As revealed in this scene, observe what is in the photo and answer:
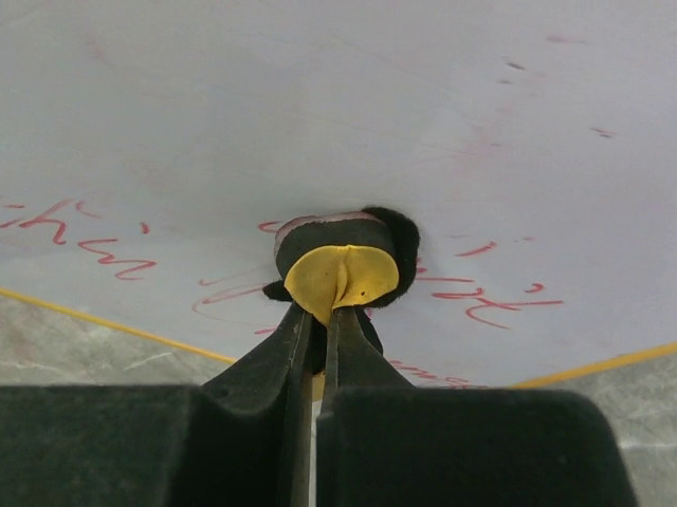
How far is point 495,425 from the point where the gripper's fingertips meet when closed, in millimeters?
119

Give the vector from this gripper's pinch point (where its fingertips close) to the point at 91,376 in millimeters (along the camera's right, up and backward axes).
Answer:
(-150, -59, -138)

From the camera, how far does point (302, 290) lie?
0.410 ft

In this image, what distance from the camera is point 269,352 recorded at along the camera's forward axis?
0.096 meters

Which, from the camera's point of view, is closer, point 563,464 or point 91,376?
point 563,464

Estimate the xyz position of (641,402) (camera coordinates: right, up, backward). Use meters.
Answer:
(0.220, -0.109, -0.329)

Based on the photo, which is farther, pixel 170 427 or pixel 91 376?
pixel 91 376

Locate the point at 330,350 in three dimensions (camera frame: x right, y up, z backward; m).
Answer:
(-0.002, -0.021, -0.098)

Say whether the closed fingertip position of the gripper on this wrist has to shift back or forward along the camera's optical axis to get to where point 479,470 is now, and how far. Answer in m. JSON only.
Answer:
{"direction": "back", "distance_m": 0.120}

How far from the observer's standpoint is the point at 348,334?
0.107 metres

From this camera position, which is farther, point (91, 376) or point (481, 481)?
point (91, 376)

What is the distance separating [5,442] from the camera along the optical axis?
0.031 m

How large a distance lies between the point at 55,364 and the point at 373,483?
1.040 ft

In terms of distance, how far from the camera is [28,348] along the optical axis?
0.284 metres

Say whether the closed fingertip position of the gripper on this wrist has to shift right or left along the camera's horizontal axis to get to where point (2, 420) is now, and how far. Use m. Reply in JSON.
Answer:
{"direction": "left", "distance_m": 0.019}

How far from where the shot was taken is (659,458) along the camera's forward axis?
33.0cm

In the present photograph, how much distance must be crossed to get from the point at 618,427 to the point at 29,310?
1.334ft

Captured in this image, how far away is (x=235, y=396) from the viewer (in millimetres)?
72

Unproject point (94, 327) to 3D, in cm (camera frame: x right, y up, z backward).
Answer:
(-15.4, -4.7, -29.0)

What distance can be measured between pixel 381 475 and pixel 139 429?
17 millimetres

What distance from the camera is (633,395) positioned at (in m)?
0.328

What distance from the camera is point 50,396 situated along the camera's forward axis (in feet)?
0.109
